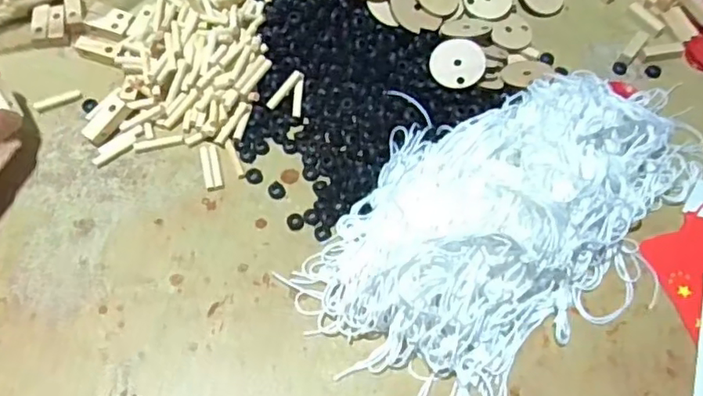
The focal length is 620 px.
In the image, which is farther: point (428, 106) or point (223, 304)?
point (428, 106)

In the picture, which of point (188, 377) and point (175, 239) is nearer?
point (188, 377)

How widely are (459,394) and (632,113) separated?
0.632ft

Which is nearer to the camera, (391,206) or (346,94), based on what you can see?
(391,206)

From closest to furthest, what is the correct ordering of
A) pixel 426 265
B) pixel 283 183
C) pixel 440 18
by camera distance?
1. pixel 426 265
2. pixel 283 183
3. pixel 440 18

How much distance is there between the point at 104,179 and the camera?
376mm

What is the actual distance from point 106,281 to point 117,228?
3.3 centimetres

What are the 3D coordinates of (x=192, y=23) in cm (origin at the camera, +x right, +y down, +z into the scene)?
(-10.6, -11.7, 41.2)

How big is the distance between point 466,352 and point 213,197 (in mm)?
173

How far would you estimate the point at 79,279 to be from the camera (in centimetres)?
34.4

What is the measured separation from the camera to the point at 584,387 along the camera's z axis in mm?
319

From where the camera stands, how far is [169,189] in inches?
14.75

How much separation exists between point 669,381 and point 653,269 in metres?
0.064

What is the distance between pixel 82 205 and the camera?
1.203ft

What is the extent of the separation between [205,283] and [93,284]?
62 mm

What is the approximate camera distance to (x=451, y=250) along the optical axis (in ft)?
1.001

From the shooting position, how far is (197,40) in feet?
1.327

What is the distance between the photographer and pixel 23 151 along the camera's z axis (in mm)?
386

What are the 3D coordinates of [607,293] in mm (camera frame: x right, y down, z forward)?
(142, 53, 342)

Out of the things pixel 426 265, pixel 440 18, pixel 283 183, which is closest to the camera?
pixel 426 265

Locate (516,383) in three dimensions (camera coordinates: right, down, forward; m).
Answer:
(0.086, 0.097, 0.320)

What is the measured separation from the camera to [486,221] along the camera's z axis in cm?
31.5

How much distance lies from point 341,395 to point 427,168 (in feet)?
0.427
